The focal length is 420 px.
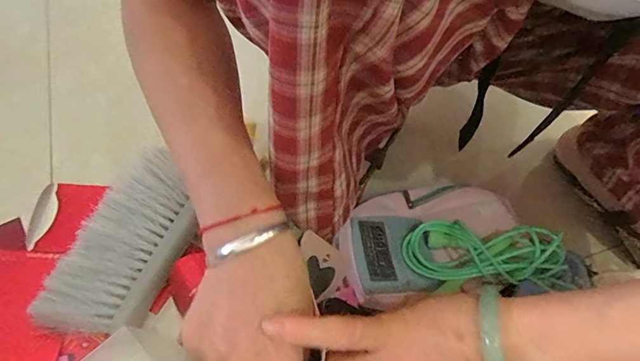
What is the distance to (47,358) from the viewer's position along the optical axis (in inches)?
15.89

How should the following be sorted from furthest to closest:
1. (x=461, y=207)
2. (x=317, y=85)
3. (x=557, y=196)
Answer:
1. (x=557, y=196)
2. (x=461, y=207)
3. (x=317, y=85)

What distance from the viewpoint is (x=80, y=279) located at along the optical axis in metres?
0.404

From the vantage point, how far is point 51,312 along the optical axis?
393 mm

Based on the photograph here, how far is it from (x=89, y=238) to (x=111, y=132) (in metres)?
0.195

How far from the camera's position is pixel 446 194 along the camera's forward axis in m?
0.478

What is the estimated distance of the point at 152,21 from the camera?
297 millimetres

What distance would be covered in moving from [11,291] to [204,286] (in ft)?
0.956

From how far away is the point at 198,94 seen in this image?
28.4 cm

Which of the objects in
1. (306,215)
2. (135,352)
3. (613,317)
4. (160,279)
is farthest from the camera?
(160,279)

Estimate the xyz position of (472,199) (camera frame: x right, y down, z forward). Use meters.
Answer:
(0.171, 0.021, 0.473)

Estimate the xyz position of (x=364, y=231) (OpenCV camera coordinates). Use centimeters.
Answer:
(4.6, 5.2, 43.6)

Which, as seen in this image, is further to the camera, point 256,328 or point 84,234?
point 84,234

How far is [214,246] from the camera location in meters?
0.264

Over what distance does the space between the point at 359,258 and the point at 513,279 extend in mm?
150

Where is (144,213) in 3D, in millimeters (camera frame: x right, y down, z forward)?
(-179, 33, 429)

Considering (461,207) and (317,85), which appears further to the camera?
(461,207)

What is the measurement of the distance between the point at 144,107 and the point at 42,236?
0.209m

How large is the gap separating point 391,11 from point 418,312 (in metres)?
0.187

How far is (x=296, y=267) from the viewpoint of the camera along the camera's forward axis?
0.881ft

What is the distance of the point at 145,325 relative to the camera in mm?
428

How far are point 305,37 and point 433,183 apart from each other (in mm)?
403

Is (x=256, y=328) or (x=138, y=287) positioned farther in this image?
(x=138, y=287)
